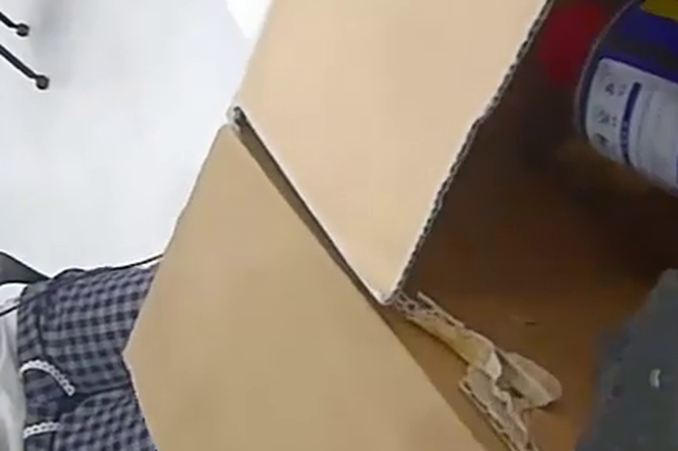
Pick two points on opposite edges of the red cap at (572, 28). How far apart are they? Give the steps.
Physical size: about 3.0 cm
Edges: (547, 77), (587, 0)
Apparent size = sqrt((587 - 547)^2 + (77 - 0)^2) = 87 px
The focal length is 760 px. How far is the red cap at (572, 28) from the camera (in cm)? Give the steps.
Depth = focal length * physical size / apparent size = 760 * 3.0 / 87 = 26.2 cm
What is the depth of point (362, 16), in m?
0.204
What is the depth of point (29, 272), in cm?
111.9
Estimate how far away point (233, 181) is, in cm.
26.4
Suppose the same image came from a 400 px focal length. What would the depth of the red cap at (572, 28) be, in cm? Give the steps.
Depth = focal length * physical size / apparent size = 400 * 3.0 / 87 = 13.8 cm
